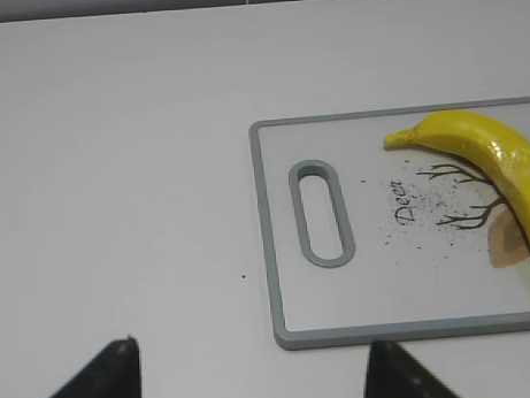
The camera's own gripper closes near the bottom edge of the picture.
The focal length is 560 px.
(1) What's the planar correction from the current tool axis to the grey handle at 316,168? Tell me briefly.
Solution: It's 5.8 cm right and 4.3 cm down.
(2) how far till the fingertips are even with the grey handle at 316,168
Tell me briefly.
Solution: 36.2 cm from the fingertips.
